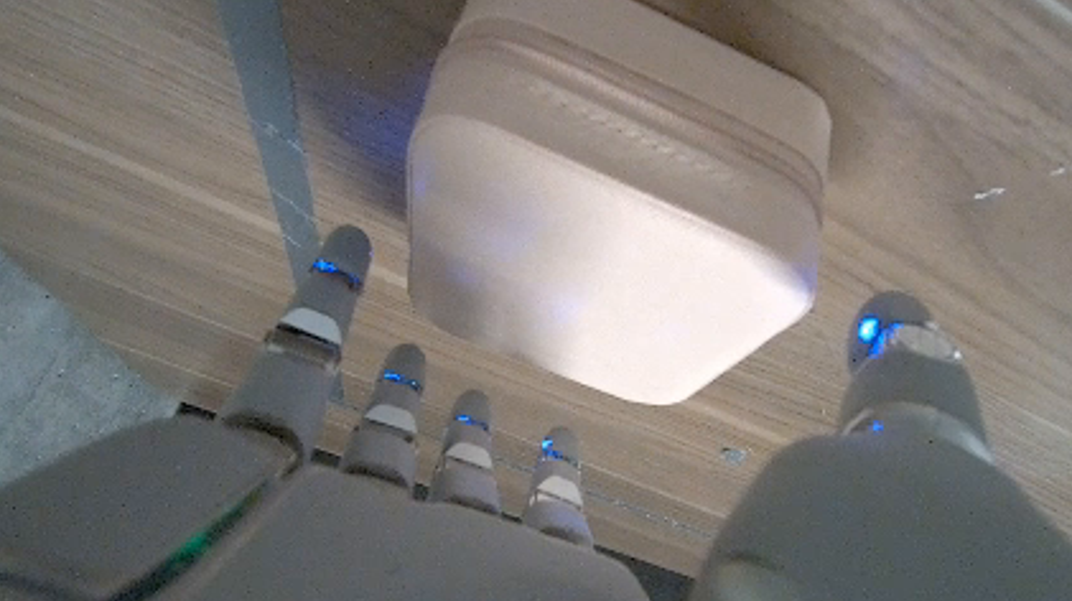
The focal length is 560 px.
What's the depth of the box in this frame (cm)? A rough figure will do. Digits only.
12
gripper aperture needed for the box (cm)? A rough figure will do. Digits only.
9
